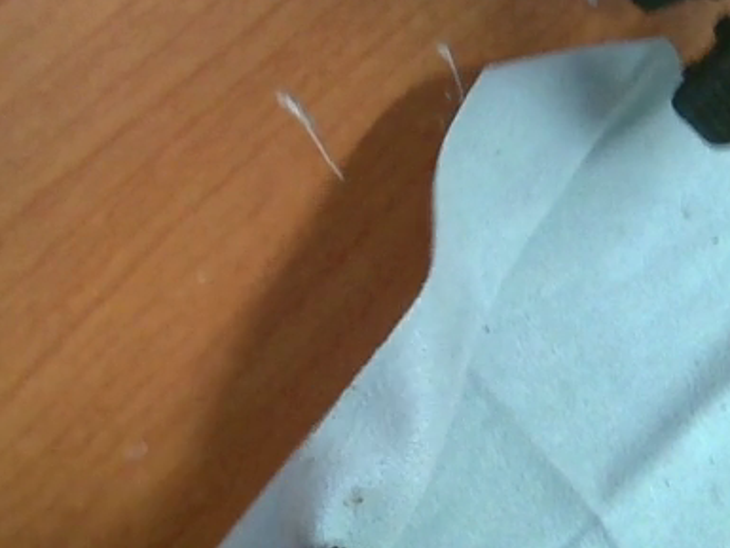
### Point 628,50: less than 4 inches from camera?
no

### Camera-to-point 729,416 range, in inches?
5.3 inches

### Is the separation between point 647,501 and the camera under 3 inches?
no

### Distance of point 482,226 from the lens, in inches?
5.3 inches

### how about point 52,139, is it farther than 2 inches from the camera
yes

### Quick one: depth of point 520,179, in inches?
5.5 inches

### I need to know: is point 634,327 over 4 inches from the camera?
yes

